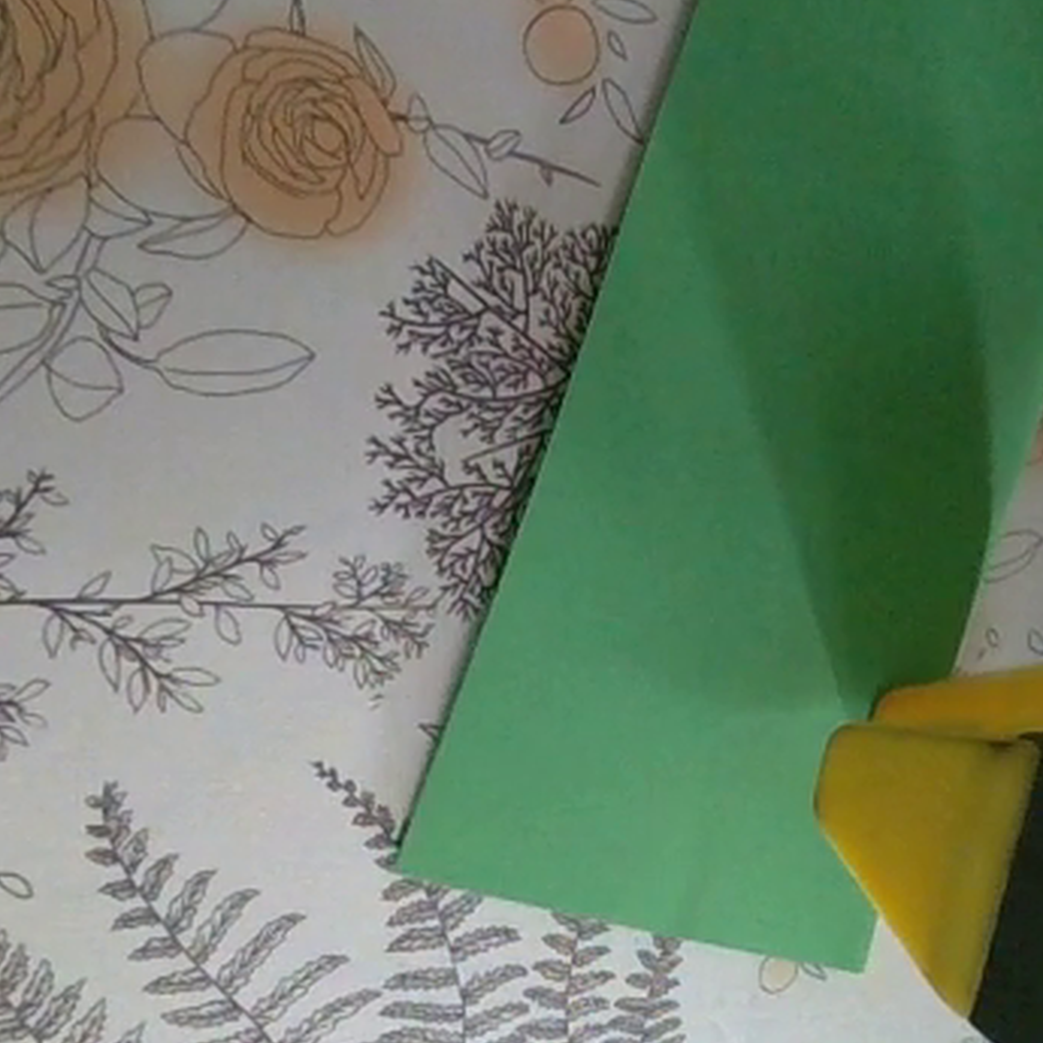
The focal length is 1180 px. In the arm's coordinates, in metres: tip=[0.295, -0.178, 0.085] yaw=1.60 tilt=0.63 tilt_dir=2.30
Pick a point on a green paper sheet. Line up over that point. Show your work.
Green paper sheet: pixel (929, 31)
Going straight down, the gripper lands at: (222, 739)
Offset right in the picture: about 0.123 m
Offset up in the picture: about 0.106 m
Picture right, in the arm's axes = (cos(yaw), sin(yaw)) = (cos(1.60), sin(1.60)) = (-0.029, 1.000)
Picture up, in the arm's axes = (-sin(yaw), cos(yaw)) = (-1.000, -0.029)
Move = offset right * picture right + offset up * picture up = 0.123 * (-0.029, 1.000) + 0.106 * (-1.000, -0.029) = (-0.110, 0.120) m
New position = tip + move = (0.295, -0.178) + (-0.110, 0.120) = (0.185, -0.058) m
Distance to move = sqrt((-0.110)^2 + 0.120^2) = 0.163 m
Already lined up (within 0.02 m)? 0.163 >= 0.02, so no
